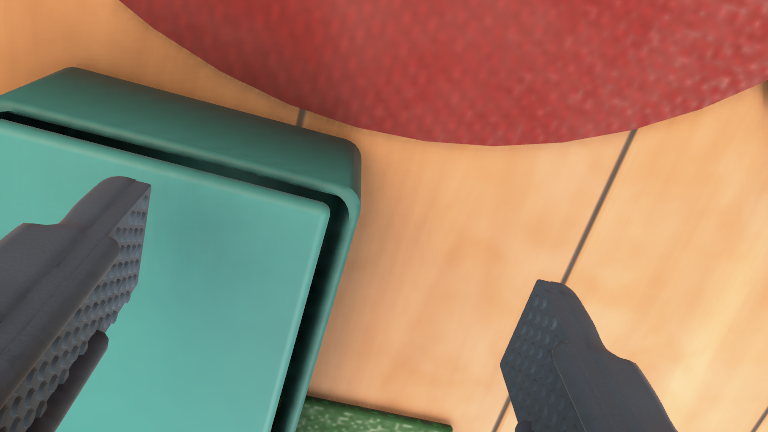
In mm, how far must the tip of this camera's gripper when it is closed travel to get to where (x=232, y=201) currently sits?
41

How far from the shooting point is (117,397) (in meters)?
0.20

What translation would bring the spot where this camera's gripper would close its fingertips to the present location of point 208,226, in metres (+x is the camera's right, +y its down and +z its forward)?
(-0.039, -0.013, 0.021)

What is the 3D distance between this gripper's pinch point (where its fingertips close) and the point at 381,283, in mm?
100

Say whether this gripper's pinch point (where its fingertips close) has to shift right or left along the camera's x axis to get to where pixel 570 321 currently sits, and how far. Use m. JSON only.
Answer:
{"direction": "right", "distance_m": 0.053}

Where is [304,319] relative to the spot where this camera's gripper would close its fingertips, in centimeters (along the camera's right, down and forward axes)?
(-2.2, 2.6, 9.9)

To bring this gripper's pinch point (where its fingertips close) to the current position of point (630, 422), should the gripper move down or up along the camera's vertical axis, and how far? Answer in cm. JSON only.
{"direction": "down", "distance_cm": 2.0}

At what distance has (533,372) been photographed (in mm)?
142

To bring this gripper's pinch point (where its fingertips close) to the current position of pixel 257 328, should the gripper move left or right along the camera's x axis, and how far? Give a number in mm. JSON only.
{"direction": "left", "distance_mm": 28}

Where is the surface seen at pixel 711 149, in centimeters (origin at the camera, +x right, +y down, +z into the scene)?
(12.4, -2.5, 23.1)

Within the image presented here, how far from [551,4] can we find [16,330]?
18.1 centimetres

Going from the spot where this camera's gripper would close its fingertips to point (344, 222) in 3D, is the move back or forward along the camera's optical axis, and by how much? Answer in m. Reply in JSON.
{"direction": "forward", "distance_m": 0.033}

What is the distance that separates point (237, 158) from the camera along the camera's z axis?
176 millimetres

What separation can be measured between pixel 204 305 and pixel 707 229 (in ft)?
0.64

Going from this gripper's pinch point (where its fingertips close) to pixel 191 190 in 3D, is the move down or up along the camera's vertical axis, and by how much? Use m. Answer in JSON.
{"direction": "up", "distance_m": 0.023}

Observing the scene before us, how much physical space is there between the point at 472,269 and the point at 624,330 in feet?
0.24

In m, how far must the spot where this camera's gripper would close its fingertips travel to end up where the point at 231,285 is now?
0.04

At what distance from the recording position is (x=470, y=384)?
27.4 centimetres

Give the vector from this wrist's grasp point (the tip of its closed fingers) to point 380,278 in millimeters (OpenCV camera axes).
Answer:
(10, 9, 98)

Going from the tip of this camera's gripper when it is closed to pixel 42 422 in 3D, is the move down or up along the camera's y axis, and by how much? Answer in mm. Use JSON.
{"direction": "down", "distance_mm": 18}
